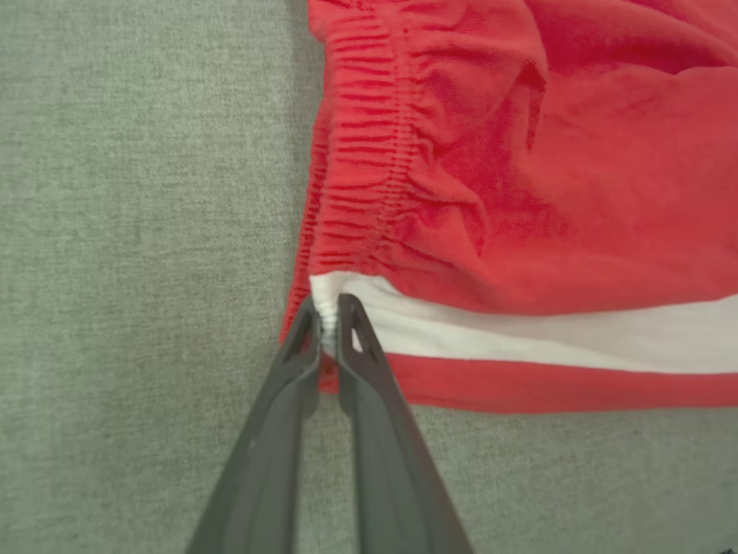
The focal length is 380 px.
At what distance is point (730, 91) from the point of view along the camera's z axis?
0.152m

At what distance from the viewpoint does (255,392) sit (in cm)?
9.3

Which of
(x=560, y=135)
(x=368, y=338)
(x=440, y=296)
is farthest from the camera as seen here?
(x=560, y=135)

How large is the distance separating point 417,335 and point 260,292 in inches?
1.74

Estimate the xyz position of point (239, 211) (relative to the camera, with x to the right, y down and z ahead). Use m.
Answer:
(-0.036, -0.018, 0.100)

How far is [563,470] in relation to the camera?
0.116m

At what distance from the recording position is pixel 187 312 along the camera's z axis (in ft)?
0.300

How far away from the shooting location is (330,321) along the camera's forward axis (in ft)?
0.291

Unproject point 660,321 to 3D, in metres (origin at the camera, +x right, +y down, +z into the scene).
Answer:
(0.095, 0.014, 0.132)

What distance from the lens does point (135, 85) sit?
10.0 cm

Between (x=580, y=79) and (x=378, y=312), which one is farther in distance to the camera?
(x=580, y=79)

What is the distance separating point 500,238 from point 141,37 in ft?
0.411

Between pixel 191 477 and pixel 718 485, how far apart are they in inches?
6.81

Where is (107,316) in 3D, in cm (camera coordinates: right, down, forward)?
(-6.5, 1.0, 8.6)

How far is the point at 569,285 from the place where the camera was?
0.115 meters

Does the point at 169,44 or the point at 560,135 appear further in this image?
the point at 560,135

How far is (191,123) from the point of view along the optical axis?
0.102m

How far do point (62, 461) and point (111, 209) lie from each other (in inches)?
2.46

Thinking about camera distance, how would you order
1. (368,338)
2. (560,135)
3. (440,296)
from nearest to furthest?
(368,338) → (440,296) → (560,135)

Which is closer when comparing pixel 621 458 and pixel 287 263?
pixel 287 263

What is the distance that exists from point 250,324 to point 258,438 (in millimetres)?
40

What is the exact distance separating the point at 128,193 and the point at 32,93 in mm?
43

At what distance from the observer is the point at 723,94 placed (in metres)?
0.152
